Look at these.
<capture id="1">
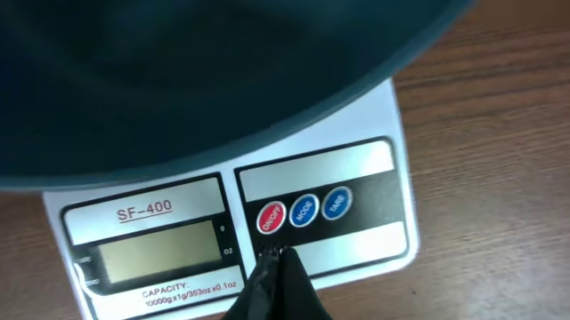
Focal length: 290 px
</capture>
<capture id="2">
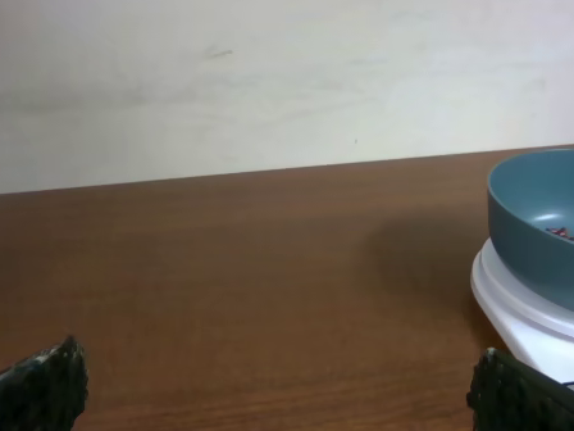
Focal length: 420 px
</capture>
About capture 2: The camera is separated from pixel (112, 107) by 57.1cm.
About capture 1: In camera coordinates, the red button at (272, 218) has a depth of 12.4cm.
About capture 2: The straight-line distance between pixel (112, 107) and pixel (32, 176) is 16.9cm.
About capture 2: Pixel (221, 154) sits 61.4cm from the camera.
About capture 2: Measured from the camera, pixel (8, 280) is 42.5cm away.
